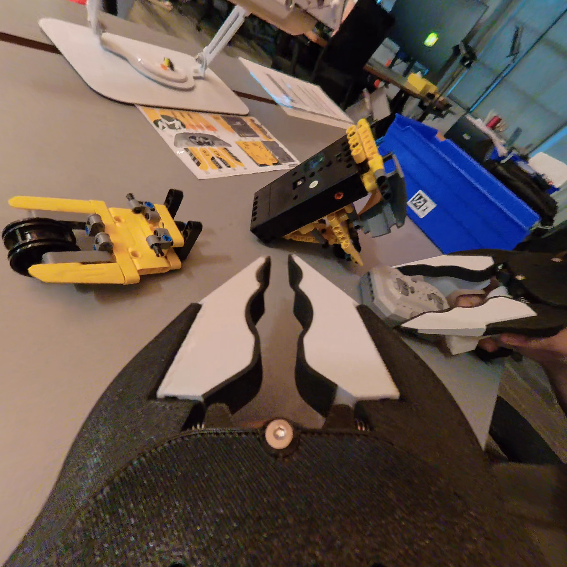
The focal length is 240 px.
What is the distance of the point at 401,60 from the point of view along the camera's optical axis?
164.94 inches

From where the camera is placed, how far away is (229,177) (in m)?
0.279

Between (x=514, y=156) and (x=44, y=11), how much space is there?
8.313 feet

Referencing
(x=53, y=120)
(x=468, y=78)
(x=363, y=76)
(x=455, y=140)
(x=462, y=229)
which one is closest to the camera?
(x=53, y=120)

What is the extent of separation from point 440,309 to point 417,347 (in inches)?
1.87

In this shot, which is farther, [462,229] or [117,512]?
[462,229]

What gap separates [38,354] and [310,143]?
1.554 feet

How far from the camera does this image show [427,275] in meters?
0.275

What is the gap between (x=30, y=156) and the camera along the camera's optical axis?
0.602 ft

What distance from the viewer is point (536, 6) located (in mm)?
3810

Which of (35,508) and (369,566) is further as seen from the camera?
(35,508)

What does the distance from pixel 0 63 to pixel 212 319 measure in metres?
0.350

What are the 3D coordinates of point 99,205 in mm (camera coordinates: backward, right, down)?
(-164, -127, -54)

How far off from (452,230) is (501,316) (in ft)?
0.823

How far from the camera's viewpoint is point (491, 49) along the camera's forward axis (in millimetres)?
4192

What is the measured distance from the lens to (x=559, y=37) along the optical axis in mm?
3814

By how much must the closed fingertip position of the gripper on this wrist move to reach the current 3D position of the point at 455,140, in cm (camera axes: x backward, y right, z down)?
(-120.4, 97.9, -80.3)

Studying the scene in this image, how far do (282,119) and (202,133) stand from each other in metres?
0.210

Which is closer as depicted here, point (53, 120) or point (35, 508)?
point (35, 508)

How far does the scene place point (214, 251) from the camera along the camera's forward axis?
0.210 m

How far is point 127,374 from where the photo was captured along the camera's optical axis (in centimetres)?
7.0

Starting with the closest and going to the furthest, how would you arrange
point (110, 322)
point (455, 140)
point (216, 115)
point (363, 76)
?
point (110, 322)
point (216, 115)
point (455, 140)
point (363, 76)

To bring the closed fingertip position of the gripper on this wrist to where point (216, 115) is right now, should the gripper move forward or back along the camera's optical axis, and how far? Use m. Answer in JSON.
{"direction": "forward", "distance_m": 0.197}

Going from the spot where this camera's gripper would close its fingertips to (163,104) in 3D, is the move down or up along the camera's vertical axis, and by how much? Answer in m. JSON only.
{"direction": "up", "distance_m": 0.210}

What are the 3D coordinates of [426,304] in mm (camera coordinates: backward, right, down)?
(-243, 146, 21)

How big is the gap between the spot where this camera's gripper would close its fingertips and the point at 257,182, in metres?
0.189

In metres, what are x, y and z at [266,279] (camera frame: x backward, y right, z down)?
(-0.111, -0.008, -0.002)
